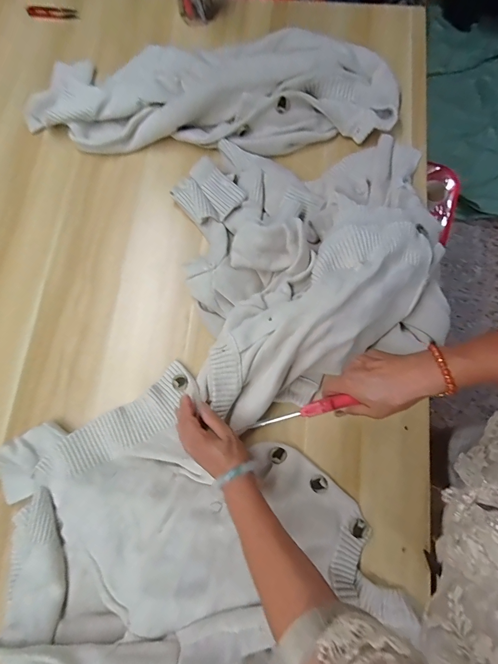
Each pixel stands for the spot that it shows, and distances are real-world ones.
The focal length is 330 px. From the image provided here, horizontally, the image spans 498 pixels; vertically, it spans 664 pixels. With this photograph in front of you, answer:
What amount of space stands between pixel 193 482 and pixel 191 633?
176mm

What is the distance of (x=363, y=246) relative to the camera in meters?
0.501

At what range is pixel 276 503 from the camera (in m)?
0.501

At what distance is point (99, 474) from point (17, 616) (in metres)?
0.202

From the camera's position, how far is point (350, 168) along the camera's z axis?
2.061 ft

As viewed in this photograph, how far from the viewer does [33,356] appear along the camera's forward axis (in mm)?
569

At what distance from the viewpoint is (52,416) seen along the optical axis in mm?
545

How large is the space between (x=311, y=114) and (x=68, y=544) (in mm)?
831

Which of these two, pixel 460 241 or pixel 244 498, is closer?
pixel 244 498

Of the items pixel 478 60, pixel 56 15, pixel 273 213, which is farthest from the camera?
pixel 478 60

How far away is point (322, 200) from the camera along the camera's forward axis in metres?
0.607

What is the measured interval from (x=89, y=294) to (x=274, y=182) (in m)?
0.399

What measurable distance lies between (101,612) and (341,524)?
364 mm

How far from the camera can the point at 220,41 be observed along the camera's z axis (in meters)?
0.742

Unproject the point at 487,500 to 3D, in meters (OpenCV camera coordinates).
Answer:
(0.221, 0.156, 0.310)

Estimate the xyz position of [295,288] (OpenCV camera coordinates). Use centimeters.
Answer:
(7.6, -6.9, 53.9)

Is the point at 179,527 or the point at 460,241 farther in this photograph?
the point at 460,241

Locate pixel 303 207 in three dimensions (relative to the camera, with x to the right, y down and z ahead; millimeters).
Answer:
(98, -223, 598)

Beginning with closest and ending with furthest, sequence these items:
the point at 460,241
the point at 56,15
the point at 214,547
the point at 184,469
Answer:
the point at 214,547
the point at 184,469
the point at 56,15
the point at 460,241

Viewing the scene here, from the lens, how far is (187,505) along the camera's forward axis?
48.9 cm

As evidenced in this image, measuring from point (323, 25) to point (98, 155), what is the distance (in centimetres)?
57.7

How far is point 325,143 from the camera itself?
2.181ft

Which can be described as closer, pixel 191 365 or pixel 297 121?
pixel 191 365
